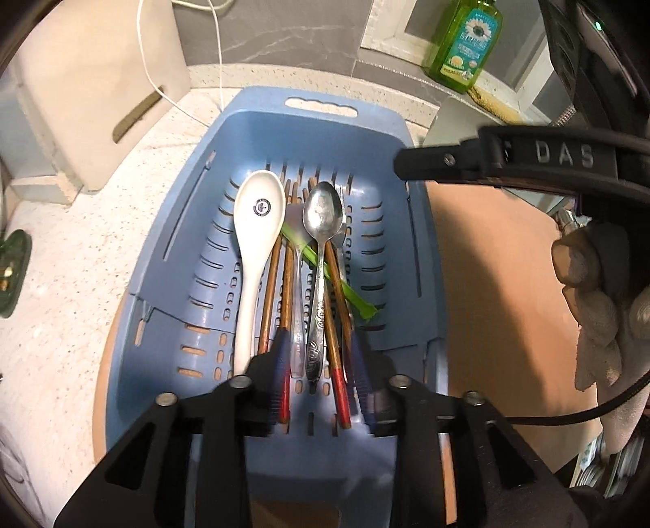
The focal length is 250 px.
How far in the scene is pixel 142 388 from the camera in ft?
0.355

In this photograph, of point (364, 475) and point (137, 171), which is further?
point (137, 171)

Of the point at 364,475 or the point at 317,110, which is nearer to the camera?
the point at 364,475

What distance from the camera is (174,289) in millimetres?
148

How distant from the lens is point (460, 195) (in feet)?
0.867

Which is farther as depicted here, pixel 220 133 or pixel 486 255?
pixel 486 255

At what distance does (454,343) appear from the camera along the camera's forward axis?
18.3 cm

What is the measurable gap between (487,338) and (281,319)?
0.606 ft

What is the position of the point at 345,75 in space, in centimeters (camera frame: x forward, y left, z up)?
(32.3, -4.0, 32.4)

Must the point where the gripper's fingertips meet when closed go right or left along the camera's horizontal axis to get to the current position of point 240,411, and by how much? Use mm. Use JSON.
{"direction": "left", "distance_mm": 25}

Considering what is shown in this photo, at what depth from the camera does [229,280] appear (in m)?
0.195

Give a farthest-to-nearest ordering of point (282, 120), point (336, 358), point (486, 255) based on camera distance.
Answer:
point (486, 255) > point (282, 120) > point (336, 358)

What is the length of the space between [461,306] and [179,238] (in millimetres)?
233

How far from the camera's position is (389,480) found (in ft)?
0.428

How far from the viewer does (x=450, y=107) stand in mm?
260

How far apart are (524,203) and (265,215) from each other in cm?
38.8

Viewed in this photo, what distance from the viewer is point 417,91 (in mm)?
326

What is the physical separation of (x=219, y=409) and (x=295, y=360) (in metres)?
0.119

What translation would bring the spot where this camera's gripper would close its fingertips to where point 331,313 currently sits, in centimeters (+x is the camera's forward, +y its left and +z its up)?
(6.4, -0.8, 0.0)

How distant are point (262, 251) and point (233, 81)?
1.191 ft

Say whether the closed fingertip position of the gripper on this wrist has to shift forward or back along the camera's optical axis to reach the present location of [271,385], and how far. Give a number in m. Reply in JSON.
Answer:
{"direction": "back", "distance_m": 0.052}

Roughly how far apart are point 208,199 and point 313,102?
0.145 metres

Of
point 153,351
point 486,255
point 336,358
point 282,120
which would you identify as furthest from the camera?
point 486,255

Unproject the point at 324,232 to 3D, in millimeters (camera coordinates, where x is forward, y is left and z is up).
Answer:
(206, -3, 31)

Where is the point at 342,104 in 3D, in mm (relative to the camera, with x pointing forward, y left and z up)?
(218, -22, 171)

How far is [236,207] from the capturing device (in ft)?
0.609

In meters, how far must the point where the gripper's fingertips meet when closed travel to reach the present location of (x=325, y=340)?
0.061
